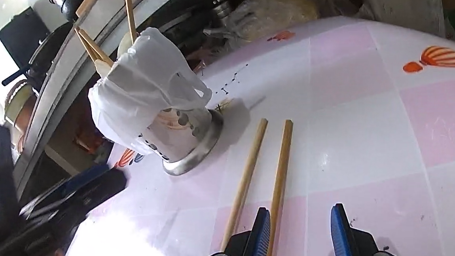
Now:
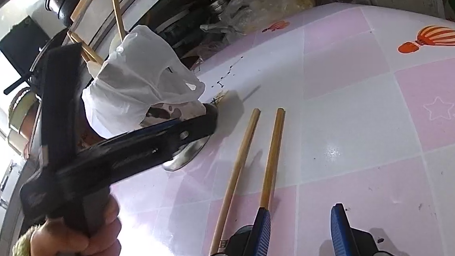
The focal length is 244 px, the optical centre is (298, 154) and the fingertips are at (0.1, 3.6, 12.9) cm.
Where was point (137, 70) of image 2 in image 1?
[148, 74]
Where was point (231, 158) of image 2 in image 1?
[238, 167]
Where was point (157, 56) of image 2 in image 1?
[168, 61]
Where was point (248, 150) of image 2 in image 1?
[256, 160]
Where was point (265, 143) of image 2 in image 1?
[274, 153]
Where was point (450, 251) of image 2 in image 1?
out of view
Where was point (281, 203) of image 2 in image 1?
[289, 212]
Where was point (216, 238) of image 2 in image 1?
[225, 245]
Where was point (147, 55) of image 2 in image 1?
[158, 60]
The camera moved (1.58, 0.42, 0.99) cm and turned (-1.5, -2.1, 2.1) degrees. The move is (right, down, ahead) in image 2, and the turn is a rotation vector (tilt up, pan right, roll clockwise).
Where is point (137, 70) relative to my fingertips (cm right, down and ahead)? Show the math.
In image 1: (148, 74)
Lens distortion: too large to triangulate
Estimated depth ≈ 20.3 cm
Right of the camera ≈ -16.8 cm
Down from the camera ≈ -8.8 cm
Offset = (right, down, depth) - fingertips = (-16.8, -8.8, 20.3) - (0.1, 3.6, 12.9) = (-16.9, -12.4, 7.4) cm
Is that point where the fingertips would close? no
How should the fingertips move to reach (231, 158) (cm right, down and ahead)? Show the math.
In image 1: (238, 167)
Lens distortion: small
Corrected for the turn = (238, 167) rotated by (1.5, 2.1, -2.1) degrees = (248, 163)
Shift in x = 248 - 231 = 17 px
Pixels from centre = 248 - 298 = -50 px
Depth = (focal length × move right - pixels from centre × move ahead) / shift = (244 × 1.58 - (-50) × 0.99) / 17 = (385.52 - (-49.5)) / 17 = 435.02 / 17 = 25.6 cm
Right of the camera ≈ -7.2 cm
Down from the camera ≈ 0.4 cm
Offset = (right, down, depth) - fingertips = (-7.2, 0.4, 25.6) - (0.1, 3.6, 12.9) = (-7.3, -3.2, 12.7) cm
Is that point where the fingertips would close? no
